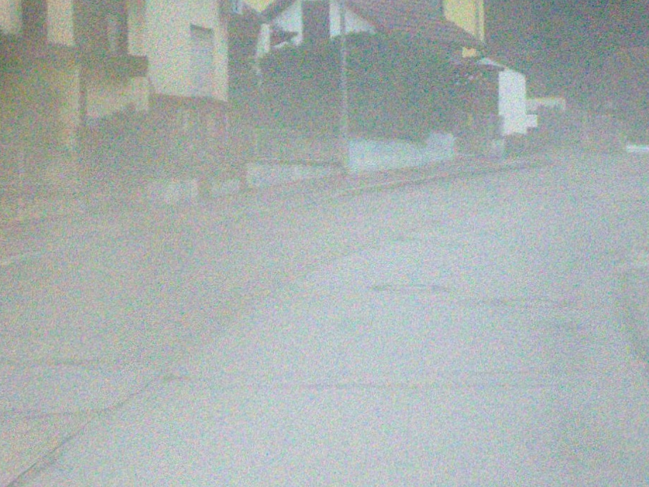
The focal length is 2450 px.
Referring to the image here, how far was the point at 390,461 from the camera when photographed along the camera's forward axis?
11.4 m

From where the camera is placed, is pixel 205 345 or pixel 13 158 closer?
pixel 205 345

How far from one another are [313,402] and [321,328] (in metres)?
4.35

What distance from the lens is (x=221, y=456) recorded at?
11.9 m

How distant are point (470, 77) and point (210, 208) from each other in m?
20.4

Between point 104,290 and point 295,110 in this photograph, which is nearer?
point 104,290

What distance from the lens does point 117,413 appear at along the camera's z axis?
13.3 m

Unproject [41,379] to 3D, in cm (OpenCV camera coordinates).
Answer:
(-171, 82, 1483)

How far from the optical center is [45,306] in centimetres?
2096

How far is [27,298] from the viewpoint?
20.8 m

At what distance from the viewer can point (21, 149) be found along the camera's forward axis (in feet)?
108

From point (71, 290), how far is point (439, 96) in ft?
117

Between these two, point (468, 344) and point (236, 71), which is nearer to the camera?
point (468, 344)

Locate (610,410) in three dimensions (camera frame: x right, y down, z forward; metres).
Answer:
(1.59, 0.92, 13.63)

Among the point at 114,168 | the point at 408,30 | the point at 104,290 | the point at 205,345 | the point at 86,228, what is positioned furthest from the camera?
the point at 408,30

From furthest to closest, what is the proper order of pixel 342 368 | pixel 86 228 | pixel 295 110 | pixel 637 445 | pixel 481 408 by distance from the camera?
1. pixel 295 110
2. pixel 86 228
3. pixel 342 368
4. pixel 481 408
5. pixel 637 445

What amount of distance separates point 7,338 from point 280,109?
3451cm

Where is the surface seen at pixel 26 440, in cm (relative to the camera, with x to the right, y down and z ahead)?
(-146, 96, 1206)

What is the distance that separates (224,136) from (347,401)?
1366 inches

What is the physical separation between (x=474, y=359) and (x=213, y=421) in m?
3.65

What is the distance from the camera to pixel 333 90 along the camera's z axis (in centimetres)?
5135

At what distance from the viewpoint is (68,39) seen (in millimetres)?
39542

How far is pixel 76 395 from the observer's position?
14.1m
